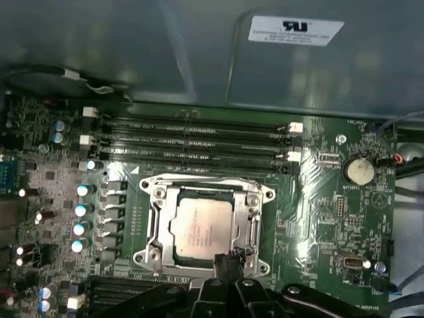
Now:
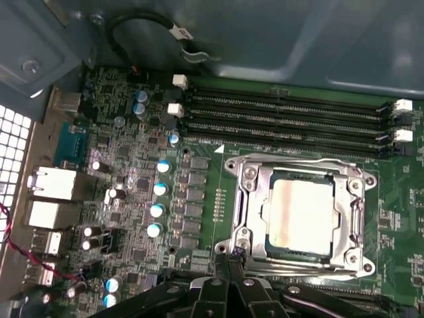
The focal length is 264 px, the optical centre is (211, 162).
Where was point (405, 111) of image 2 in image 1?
[295, 133]
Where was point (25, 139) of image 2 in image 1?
out of view
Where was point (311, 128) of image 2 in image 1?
[217, 149]
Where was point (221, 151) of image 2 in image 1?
[136, 172]
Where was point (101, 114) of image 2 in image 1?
[27, 141]
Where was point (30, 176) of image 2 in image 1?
out of view
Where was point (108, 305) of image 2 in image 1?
[42, 308]
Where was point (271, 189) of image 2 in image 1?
[178, 206]
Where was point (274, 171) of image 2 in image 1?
[181, 190]
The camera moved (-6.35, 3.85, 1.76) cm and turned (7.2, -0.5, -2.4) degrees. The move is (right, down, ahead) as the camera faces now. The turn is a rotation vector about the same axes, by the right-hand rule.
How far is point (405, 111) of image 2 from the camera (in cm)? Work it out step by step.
Same point in image 1: (295, 133)
Lens distortion: small
With the camera's turn undone = (295, 133) rotated by (-7.2, 0.5, 2.4) degrees = (298, 170)
Parallax in x = 298 - 405 = -107 px
Pixels from centre = 298 - 211 = 87 px
Depth = (focal length · move right - pixels from centre · move ahead) / parallax = (264 · (-6.35) - 87 · 1.76) / (-107) = (-1676.4 - 153.12) / (-107) = -1829.52 / (-107) = 17.1 cm
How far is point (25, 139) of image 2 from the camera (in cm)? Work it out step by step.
Same point in image 1: out of view, so can't triangulate
Depth by eye ≈ 14.5 cm
